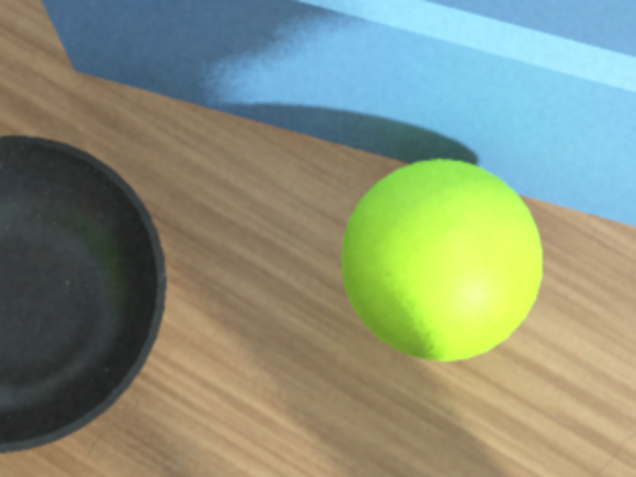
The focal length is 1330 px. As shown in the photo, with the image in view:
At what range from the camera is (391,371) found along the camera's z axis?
468 millimetres

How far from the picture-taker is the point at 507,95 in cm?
39.5

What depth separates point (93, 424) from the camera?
0.463 meters

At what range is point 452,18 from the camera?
371 millimetres
